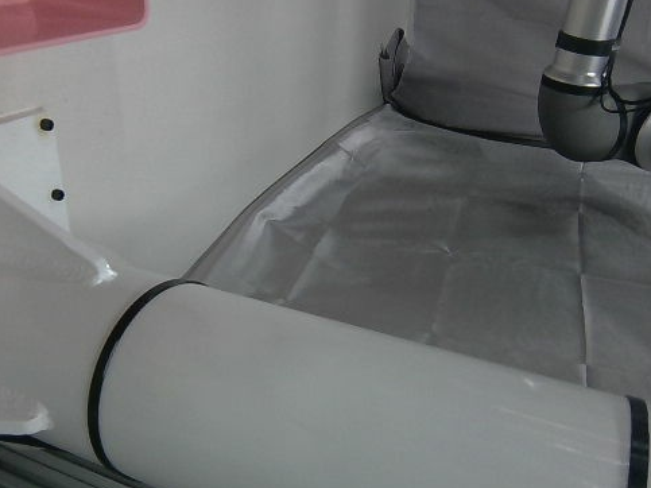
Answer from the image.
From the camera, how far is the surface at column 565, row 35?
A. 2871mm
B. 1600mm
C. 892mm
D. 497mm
C. 892mm
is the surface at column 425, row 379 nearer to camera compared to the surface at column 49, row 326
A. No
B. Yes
B. Yes
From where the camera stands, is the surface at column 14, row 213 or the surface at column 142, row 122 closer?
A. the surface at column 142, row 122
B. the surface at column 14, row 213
B. the surface at column 14, row 213
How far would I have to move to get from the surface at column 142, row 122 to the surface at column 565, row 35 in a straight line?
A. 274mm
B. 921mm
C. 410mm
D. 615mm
D. 615mm
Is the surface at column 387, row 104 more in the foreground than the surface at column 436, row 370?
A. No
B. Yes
A. No
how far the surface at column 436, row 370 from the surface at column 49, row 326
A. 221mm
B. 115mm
A. 221mm
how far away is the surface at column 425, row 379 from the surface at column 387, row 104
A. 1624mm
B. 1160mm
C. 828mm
B. 1160mm
